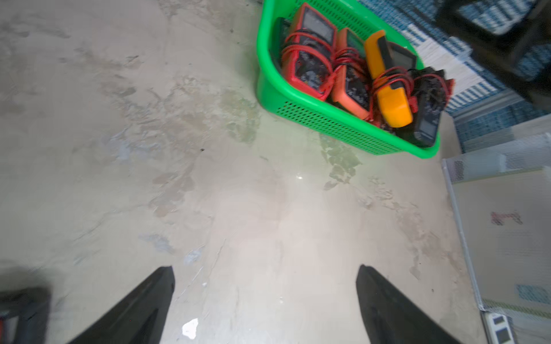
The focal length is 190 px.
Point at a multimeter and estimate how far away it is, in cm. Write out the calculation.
Location: (391, 59)
Opposite edges: (388, 41), (404, 125)
Size in pixels = sqrt((404 - 388)^2 + (125 - 41)^2) = 86 px
True size: about 12.3 cm
Distance = focal length * true size / size in pixels = 190 * 12.3 / 86 = 27.2 cm
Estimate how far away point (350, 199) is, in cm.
35.5
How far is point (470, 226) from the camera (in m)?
0.462
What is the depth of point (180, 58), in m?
0.293
